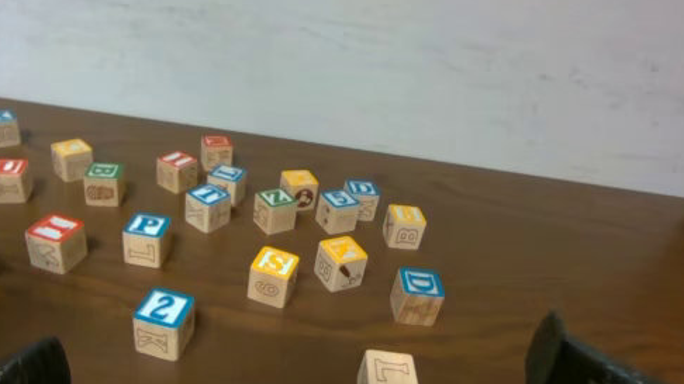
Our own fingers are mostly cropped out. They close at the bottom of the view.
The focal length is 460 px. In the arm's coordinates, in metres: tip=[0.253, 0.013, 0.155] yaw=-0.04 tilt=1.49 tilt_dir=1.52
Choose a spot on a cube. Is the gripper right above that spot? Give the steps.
Cube: pixel (387, 373)
Going straight down, the gripper lands: below the image
Offset right in the image: about 0.068 m
Offset up in the image: about 0.121 m
Image right, in the arm's axes = (cos(yaw), sin(yaw)) = (cos(-0.04), sin(-0.04)) = (0.999, -0.040)
Image up, in the arm's axes = (-sin(yaw), cos(yaw)) = (0.040, 0.999)
Move = offset right * image right + offset up * image up = 0.068 * (0.999, -0.040) + 0.121 * (0.040, 0.999) = (0.073, 0.118) m
New position = tip + move = (0.253, 0.013) + (0.073, 0.118) = (0.326, 0.131) m
Distance to move = sqrt(0.073^2 + 0.118^2) = 0.139 m
Lined up (within 0.02 m)? 0.139 >= 0.02, so no
